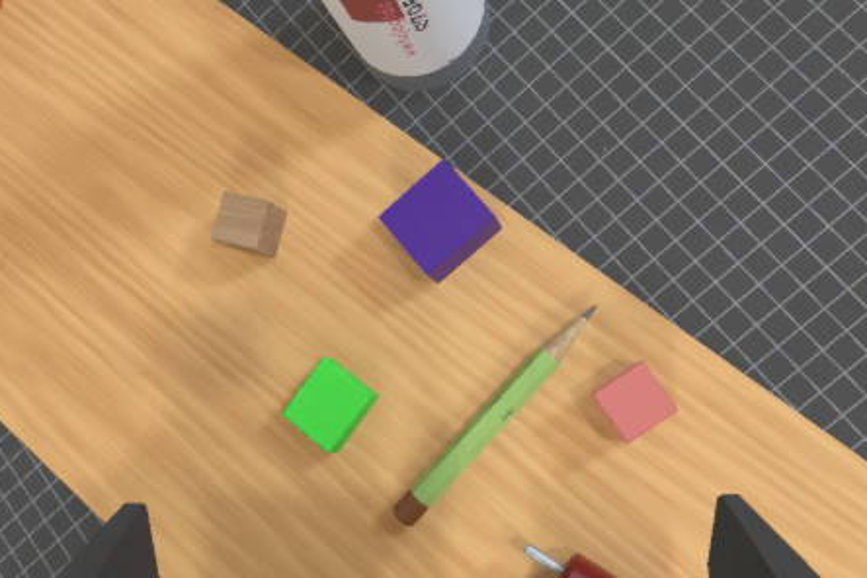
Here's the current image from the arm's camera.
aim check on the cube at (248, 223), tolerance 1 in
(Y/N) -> N
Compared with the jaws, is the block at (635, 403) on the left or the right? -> right
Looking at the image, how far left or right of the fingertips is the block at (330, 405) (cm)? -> left 4 cm
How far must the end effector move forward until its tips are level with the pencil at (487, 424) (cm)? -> 15 cm
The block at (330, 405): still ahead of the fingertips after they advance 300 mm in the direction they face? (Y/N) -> N
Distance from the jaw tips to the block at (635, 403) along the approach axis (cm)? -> 13 cm
